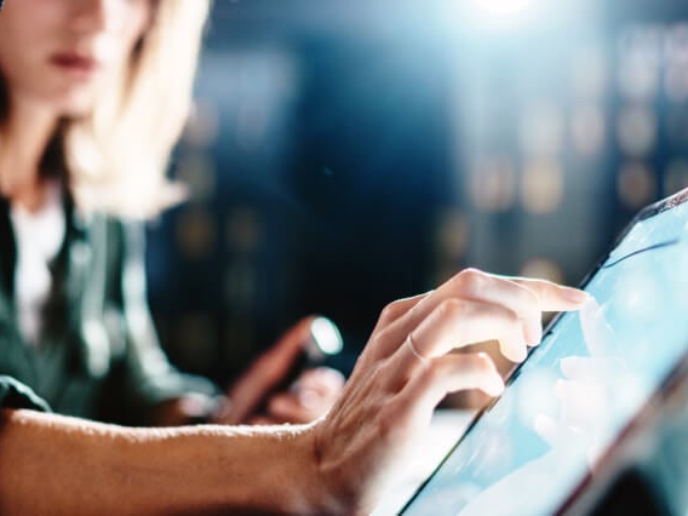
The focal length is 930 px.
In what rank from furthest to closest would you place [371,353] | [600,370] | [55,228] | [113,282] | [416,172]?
[416,172], [113,282], [55,228], [371,353], [600,370]

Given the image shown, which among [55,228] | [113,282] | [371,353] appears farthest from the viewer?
[113,282]

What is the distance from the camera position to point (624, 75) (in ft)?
16.5

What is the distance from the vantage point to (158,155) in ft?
5.11

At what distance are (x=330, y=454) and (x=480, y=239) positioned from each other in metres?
4.33

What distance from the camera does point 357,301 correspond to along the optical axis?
15.2 ft

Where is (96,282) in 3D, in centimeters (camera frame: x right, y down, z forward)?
(-37, 4, 136)

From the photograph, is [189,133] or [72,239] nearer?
[72,239]

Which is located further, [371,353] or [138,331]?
[138,331]

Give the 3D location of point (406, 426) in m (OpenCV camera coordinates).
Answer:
(0.04, 0.10, 0.54)

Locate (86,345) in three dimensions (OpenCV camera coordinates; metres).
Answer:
(-0.35, 0.12, 1.25)

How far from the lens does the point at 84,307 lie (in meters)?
1.28

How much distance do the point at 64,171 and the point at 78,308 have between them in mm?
193

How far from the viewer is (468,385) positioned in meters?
0.56

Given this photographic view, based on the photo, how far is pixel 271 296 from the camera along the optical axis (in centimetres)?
496

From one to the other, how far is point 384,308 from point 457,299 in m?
0.09

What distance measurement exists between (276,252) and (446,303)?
4409 mm

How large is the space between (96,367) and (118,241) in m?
0.26

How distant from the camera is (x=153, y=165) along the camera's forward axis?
5.04ft

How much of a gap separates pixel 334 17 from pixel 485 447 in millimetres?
4301

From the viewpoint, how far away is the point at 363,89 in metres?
4.72

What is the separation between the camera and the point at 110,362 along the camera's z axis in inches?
54.9

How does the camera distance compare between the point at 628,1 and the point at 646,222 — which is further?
the point at 628,1
